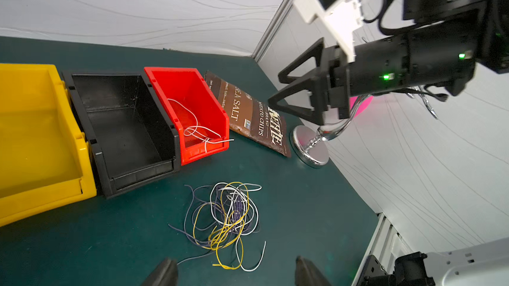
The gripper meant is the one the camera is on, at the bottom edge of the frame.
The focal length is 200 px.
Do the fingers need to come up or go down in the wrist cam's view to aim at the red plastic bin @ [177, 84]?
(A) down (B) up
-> B
